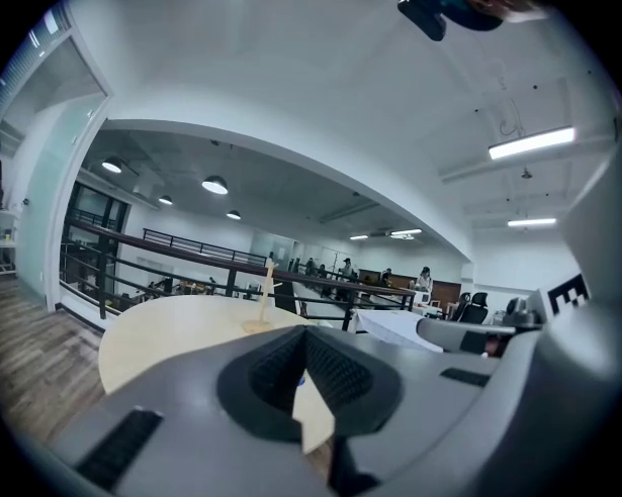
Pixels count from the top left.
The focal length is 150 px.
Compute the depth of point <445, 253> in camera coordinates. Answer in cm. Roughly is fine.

approx. 461 centimeters

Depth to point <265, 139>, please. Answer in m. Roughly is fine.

approx. 1.25 meters

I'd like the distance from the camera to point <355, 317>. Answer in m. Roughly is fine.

approx. 1.35 meters

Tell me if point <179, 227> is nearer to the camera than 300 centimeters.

nope

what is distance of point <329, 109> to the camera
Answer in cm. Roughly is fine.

approx. 158 centimeters

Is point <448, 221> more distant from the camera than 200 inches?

nope

